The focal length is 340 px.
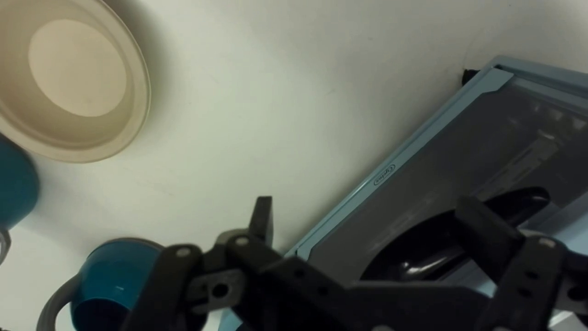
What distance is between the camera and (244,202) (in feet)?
1.242

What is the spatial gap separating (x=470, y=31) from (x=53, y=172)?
1.447 feet

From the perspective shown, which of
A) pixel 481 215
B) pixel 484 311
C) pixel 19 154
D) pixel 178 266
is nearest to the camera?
pixel 484 311

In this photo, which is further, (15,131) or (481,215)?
(15,131)

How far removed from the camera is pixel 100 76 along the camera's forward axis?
0.320 meters

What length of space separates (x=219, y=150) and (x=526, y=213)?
0.272 meters

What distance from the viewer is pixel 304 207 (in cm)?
38.1

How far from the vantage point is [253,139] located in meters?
0.347

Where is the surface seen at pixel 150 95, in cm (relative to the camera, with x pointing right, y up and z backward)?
(-14.1, 6.9, -32.9)

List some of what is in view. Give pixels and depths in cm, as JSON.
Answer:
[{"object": "oval logo", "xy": [385, 175], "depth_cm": 30.8}]

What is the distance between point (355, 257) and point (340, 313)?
309 millimetres

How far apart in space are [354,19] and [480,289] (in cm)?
23.5

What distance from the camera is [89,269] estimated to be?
1.211 feet

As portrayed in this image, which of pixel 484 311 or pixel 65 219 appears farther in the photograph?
pixel 65 219

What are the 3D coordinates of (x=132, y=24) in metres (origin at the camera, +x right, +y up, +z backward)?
(-0.145, 0.127, -0.302)

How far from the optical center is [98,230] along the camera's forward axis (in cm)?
39.7

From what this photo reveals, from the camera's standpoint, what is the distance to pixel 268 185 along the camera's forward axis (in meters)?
0.369

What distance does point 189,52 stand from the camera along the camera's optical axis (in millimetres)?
312
